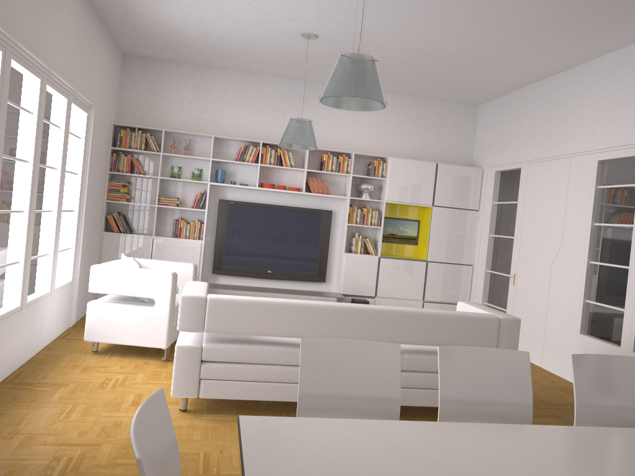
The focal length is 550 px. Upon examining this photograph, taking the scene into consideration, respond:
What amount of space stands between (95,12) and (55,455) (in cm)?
470

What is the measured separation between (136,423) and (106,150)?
6.44 metres

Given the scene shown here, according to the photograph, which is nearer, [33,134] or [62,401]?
[62,401]

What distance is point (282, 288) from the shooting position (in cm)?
811

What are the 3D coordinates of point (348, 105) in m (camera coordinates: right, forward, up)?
(0.21, 3.85, 0.85)

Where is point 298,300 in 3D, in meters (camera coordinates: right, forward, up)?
(-0.14, 4.05, -0.55)

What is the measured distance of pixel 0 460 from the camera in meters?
2.98

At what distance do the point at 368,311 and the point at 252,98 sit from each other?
4869 millimetres

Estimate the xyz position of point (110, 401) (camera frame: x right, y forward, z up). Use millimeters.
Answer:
(-1507, 3996, -1276)

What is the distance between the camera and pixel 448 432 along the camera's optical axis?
81.3 inches

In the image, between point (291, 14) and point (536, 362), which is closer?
point (291, 14)

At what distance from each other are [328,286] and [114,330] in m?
3.74

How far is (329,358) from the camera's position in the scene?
2.51 m

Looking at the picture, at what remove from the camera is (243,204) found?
790 cm

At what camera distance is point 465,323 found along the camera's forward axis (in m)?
4.23

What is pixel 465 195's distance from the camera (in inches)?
325

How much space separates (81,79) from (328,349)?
4.49 metres

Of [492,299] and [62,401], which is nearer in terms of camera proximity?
[62,401]

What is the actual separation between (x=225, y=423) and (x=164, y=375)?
1.15 metres

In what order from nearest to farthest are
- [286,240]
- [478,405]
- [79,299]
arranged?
[478,405] → [79,299] → [286,240]

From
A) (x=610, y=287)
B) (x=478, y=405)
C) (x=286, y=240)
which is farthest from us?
(x=286, y=240)

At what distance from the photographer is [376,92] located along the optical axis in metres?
3.49

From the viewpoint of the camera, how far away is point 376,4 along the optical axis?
5077 mm
